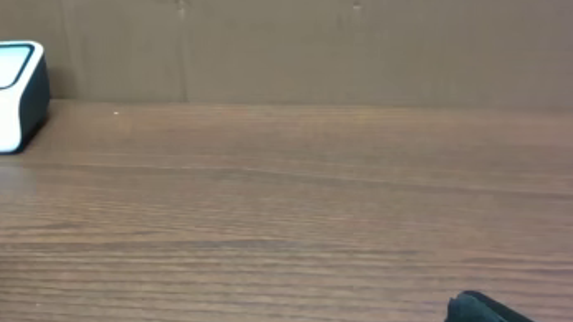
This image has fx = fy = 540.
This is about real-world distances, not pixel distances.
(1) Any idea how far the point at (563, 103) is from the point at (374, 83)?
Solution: 7.6 inches.
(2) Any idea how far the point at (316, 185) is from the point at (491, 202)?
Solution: 5.4 inches.
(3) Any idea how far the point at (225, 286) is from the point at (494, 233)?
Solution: 8.1 inches.
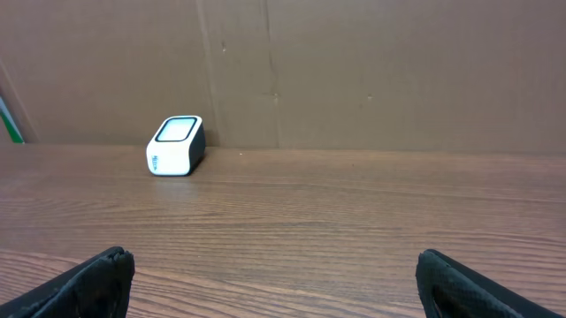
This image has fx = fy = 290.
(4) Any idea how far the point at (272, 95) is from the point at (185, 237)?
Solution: 13.5 inches.
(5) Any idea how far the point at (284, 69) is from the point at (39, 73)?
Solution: 26.9 inches.
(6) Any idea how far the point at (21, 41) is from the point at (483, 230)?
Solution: 42.3 inches.
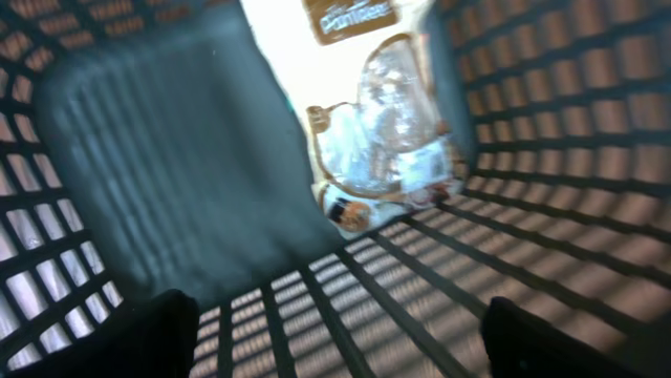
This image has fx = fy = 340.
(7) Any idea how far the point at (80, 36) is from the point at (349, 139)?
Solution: 8.4 inches.
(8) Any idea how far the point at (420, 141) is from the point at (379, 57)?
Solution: 3.3 inches.
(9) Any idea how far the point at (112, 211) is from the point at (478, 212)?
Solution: 11.9 inches.
